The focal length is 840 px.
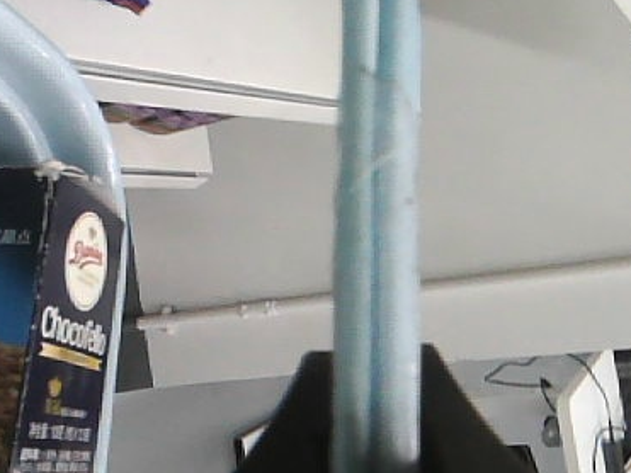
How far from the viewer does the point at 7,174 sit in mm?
208

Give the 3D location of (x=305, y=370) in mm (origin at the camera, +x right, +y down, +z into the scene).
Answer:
(-1, 17, 108)

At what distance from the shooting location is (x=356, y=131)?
9.3cm

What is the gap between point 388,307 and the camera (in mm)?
89

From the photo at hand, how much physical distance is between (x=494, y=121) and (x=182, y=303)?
0.568 meters

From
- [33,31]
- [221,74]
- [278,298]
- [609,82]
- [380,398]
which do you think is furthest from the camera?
[278,298]

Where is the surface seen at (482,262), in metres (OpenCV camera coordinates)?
(0.222, 0.035, 1.108)

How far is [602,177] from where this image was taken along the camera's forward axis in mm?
1034

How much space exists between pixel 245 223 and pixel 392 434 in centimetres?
119.4

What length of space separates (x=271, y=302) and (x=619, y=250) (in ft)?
1.686

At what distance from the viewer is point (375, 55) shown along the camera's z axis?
0.095m

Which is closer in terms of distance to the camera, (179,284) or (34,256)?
(34,256)

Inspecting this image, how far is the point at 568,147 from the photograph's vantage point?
3.452 feet

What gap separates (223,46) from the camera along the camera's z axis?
0.666 meters

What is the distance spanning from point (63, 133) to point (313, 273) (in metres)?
1.028

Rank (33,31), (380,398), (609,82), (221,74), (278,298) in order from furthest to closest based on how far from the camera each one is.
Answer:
(278,298)
(609,82)
(221,74)
(33,31)
(380,398)

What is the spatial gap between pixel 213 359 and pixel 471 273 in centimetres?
45.8

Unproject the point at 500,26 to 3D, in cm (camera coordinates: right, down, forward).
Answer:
(24.4, -27.7, 108.2)

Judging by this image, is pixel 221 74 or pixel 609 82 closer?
pixel 221 74

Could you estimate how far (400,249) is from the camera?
0.090m

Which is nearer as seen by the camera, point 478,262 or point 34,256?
point 34,256

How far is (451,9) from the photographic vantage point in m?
1.106

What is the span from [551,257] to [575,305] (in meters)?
0.066
